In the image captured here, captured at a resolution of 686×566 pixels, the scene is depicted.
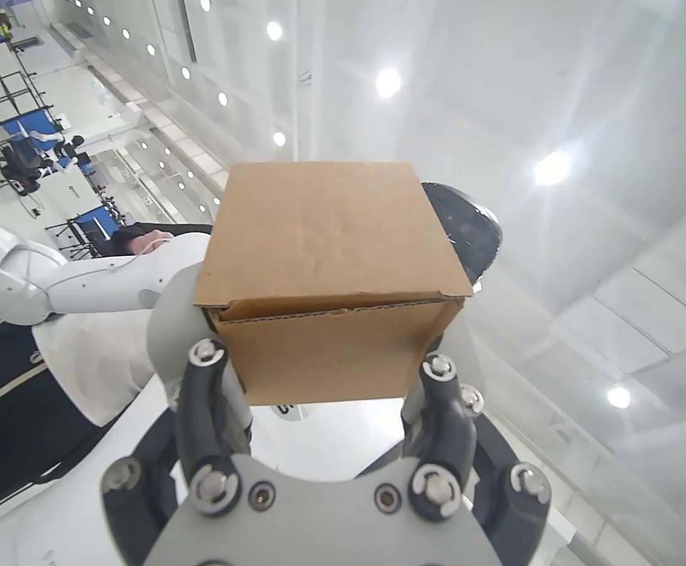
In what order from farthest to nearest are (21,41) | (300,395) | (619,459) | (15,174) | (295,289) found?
(21,41) → (15,174) → (619,459) → (300,395) → (295,289)

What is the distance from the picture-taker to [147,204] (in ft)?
21.002

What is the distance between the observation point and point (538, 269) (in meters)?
3.256

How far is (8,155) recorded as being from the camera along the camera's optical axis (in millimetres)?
3900

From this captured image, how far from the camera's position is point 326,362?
11.0 cm

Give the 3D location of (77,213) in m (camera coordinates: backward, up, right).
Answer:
(-5.542, 1.427, -5.437)

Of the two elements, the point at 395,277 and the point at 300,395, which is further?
the point at 300,395

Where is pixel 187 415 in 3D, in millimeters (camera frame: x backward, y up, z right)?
(-72, -34, -40)

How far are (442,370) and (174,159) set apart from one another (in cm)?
821.7

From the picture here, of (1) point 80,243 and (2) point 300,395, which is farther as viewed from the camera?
(1) point 80,243

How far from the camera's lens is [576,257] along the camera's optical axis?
297.5cm

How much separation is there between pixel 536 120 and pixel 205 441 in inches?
138.02

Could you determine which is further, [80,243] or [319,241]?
[80,243]

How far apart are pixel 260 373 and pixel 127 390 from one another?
720 mm

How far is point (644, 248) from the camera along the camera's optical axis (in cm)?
256.3

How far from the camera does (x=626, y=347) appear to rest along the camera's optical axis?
2.927 metres

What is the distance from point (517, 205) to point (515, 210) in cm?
5.5

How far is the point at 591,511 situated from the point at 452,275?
6.118m

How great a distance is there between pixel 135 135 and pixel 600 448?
1010.8 cm

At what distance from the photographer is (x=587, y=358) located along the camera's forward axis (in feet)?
10.509

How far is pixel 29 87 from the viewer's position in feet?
13.776

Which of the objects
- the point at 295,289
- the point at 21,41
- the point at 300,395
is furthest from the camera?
the point at 21,41

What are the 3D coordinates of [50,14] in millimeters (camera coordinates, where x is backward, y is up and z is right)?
(-5145, 5614, -6042)
